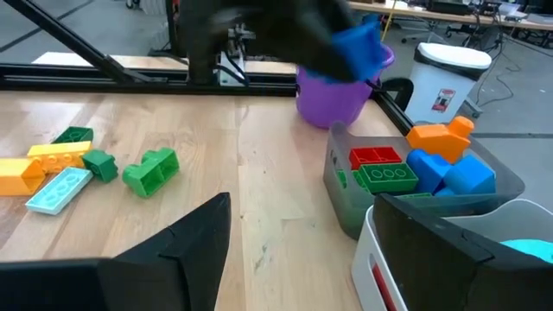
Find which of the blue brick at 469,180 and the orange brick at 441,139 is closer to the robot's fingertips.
The blue brick
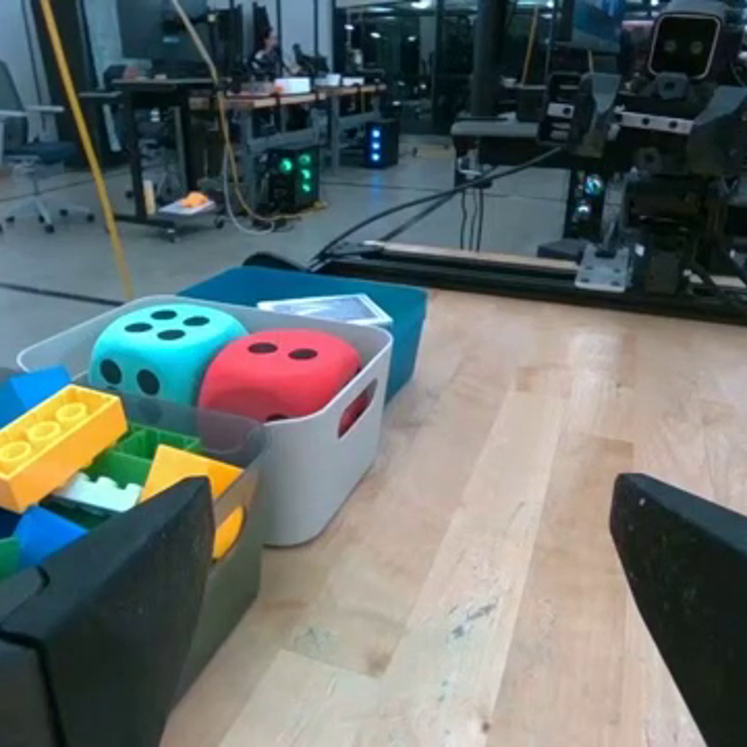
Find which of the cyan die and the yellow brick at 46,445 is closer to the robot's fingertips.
The yellow brick
